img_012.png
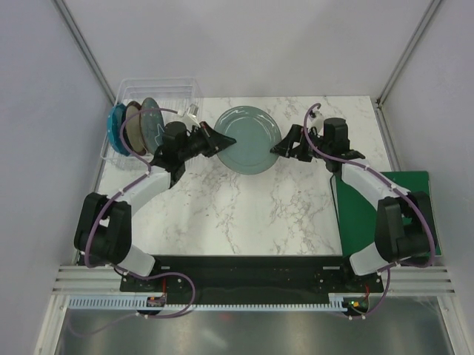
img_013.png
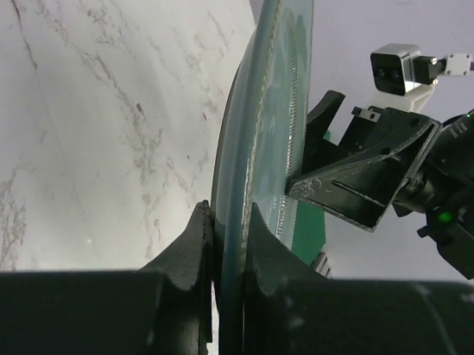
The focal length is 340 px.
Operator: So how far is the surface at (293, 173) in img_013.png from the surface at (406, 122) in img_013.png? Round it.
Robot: 10 centimetres
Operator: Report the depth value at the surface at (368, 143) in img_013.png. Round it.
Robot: 31 centimetres
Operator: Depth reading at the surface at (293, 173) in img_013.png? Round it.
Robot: 27 centimetres
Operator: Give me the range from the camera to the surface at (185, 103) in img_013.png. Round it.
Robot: 47 centimetres
